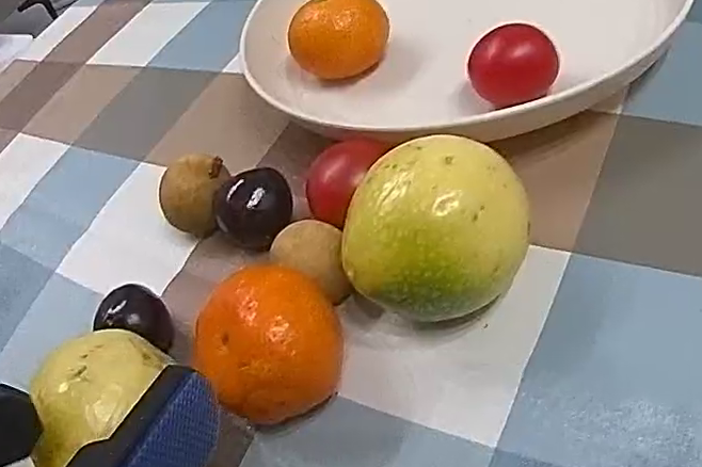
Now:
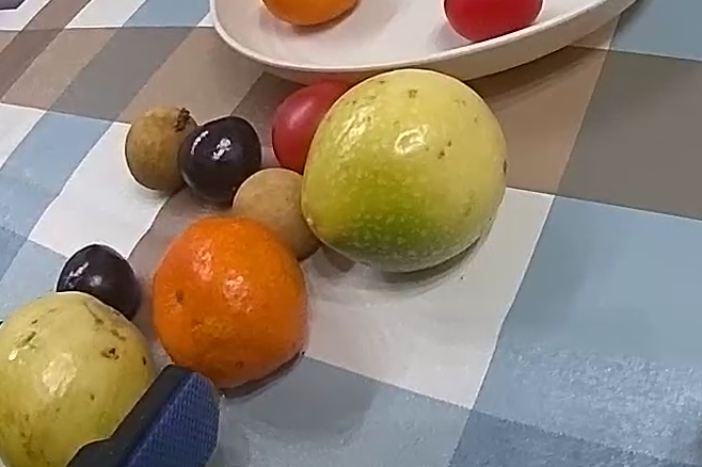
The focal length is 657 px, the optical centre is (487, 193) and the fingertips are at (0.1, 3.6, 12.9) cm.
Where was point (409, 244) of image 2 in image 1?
[443, 297]
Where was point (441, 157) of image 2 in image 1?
[474, 219]
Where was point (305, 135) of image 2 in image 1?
[342, 191]
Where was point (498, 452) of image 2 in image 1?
out of view
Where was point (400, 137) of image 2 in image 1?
[438, 200]
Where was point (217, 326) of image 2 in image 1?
[263, 368]
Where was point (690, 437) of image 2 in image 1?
out of view
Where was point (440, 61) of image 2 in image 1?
[466, 125]
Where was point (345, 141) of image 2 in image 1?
[386, 202]
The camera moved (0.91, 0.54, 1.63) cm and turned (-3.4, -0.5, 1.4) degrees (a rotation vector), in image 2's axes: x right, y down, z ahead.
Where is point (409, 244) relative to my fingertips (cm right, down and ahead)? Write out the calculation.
Same point in image 1: (443, 297)
Lens distortion: small
With the camera's turn undone = (443, 297) rotated by (3.4, 0.5, -1.4) degrees = (451, 258)
Parallax in x = 451 - 409 = 42 px
Pixels from centre = 451 - 487 = -36 px
Depth = (focal length * move right - pixels from centre * move ahead) / parallax = (657 * 0.91 - (-36) * 1.63) / 42 = (597.87 - (-58.68)) / 42 = 656.55 / 42 = 15.6 cm
Right of the camera = (x - centre x) * depth / focal length = (409 - 487) * 15.6 / 657 = -1.9 cm
Down from the camera = (y - centre y) * depth / focal length = (244 - 193) * 15.6 / 657 = 1.2 cm
Offset = (right, down, depth) - fingertips = (-1.9, 1.2, 15.6) - (0.1, 3.6, 12.9) = (-2.0, -2.4, 2.7) cm
Between the fingers? no
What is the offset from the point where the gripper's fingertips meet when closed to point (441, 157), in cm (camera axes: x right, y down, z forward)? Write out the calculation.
Same point in image 1: (474, 219)
Lens distortion: small
With the camera's turn undone = (474, 219) rotated by (3.4, 0.5, -1.4) degrees = (480, 180)
Parallax in x = 480 - 441 = 39 px
Pixels from centre = 480 - 487 = -7 px
Depth = (focal length * move right - pixels from centre * move ahead) / parallax = (657 * 0.91 - (-7) * 1.63) / 39 = (597.87 - (-11.41)) / 39 = 609.28 / 39 = 15.6 cm
Right of the camera = (x - centre x) * depth / focal length = (441 - 487) * 15.6 / 657 = -1.1 cm
Down from the camera = (y - centre y) * depth / focal length = (157 - 193) * 15.6 / 657 = -0.9 cm
Offset = (right, down, depth) - fingertips = (-1.1, -0.9, 15.6) - (0.1, 3.6, 12.9) = (-1.2, -4.5, 2.7) cm
Between the fingers? no
